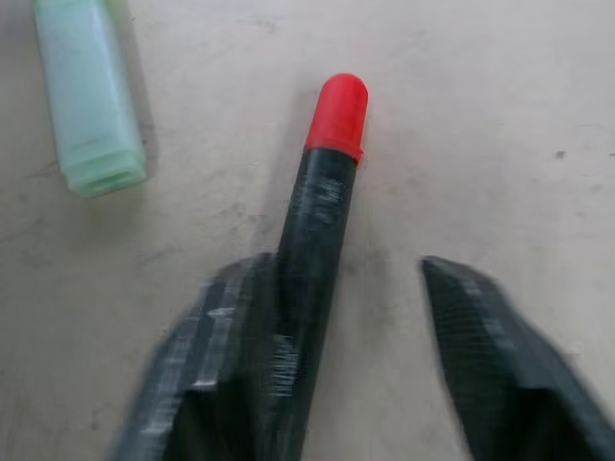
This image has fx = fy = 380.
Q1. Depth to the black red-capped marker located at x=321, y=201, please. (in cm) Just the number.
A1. 10.5

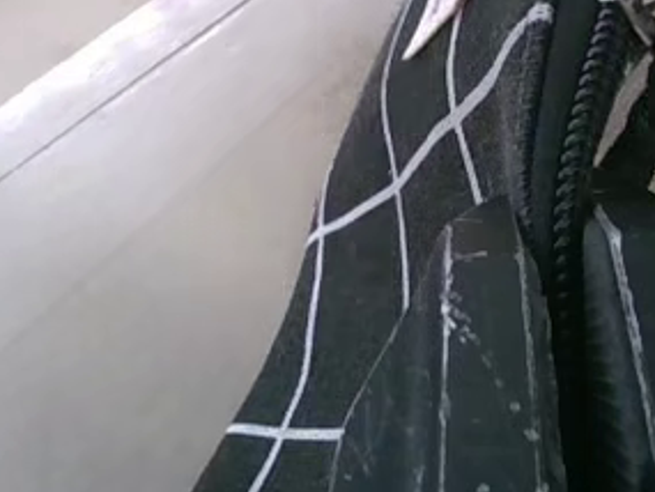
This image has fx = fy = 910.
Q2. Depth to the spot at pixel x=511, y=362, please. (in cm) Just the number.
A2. 6.4

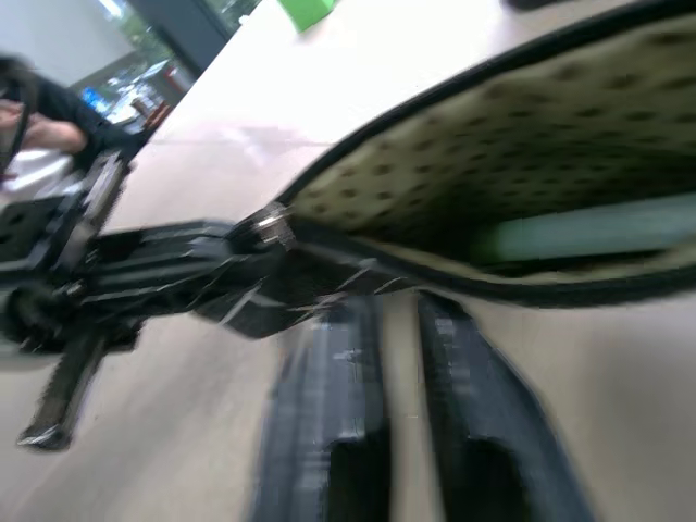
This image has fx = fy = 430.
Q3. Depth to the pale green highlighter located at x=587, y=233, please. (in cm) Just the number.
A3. 8.6

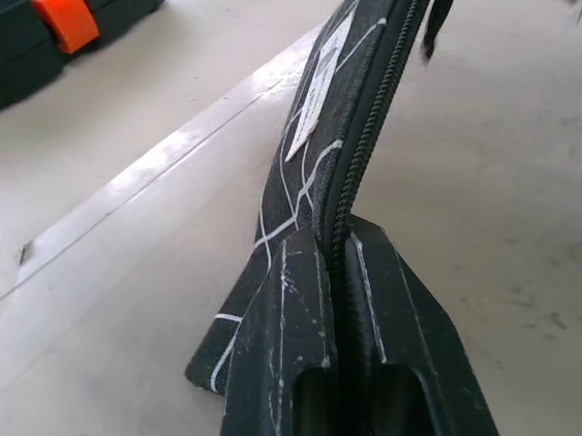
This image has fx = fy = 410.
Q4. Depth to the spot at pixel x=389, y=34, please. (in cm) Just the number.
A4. 8.5

